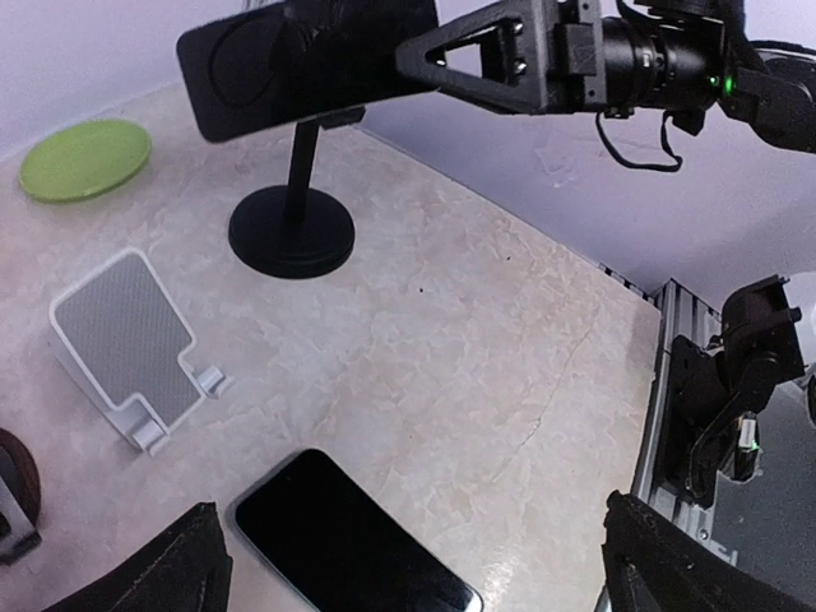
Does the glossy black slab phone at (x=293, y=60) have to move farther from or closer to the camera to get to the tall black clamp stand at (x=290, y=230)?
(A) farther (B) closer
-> (A) farther
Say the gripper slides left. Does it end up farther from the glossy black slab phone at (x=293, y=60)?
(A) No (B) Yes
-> (A) No
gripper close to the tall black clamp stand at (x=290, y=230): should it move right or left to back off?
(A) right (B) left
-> (A) right
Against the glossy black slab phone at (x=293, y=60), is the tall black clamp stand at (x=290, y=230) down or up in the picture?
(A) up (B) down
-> (B) down
